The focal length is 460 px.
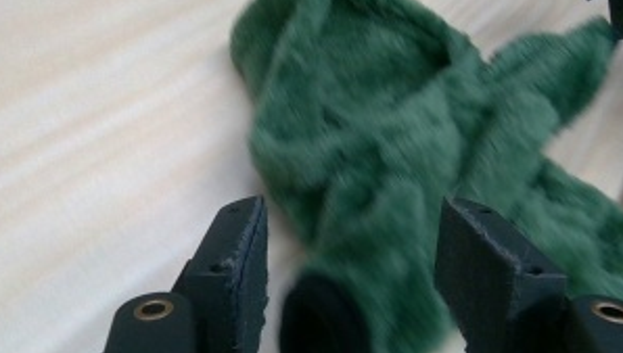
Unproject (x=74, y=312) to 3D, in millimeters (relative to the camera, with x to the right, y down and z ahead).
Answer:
(-83, 48, 156)

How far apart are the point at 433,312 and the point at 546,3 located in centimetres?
29.2

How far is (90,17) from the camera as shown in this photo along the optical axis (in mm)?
244

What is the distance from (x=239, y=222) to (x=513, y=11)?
11.60 inches

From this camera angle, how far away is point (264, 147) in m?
0.169

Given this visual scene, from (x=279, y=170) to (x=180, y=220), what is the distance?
0.164ft

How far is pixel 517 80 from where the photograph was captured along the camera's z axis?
0.189 meters

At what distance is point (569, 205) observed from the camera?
20.1 centimetres

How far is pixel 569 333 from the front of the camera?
6.4 cm

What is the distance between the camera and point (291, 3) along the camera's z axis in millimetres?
204

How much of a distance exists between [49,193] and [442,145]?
0.504 ft

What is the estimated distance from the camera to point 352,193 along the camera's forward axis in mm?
148

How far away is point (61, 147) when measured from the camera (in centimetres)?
19.5

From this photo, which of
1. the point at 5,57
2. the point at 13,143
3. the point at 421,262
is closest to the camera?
the point at 421,262

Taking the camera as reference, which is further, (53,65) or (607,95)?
(607,95)

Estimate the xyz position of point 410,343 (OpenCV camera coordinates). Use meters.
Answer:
(0.026, 0.044, 0.117)

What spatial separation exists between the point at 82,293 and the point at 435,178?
0.431 feet

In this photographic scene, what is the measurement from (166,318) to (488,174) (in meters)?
0.138

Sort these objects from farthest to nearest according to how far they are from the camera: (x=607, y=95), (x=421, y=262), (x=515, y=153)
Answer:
(x=607, y=95) > (x=515, y=153) > (x=421, y=262)

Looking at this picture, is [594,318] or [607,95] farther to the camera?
[607,95]

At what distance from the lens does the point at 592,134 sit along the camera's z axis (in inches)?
9.95

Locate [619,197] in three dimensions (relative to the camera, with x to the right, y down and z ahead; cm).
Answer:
(15.7, 1.1, 22.8)

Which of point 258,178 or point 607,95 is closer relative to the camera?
point 258,178
